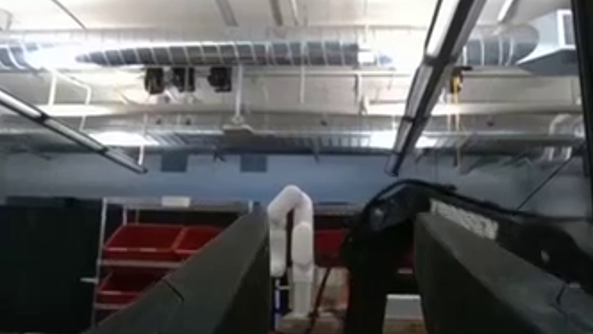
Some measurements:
Can you tell how far the surface at 115,86 is from the camera?
1: 17 feet
2: 27 feet
3: 45 feet
4: 74 feet
Answer: 1: 17 feet
Can you tell how far the surface at 554,27 is from the camera?
1: 11 feet
2: 23 feet
Answer: 1: 11 feet
Can you tell how far the surface at 36,40 is from the camera?
1: 8 feet
2: 13 feet
3: 5 feet
4: 3 feet
Answer: 2: 13 feet
Can you tell how far the surface at 490,158 is from the camera?
1: 11 feet
2: 50 feet
3: 18 feet
4: 30 feet
Answer: 3: 18 feet
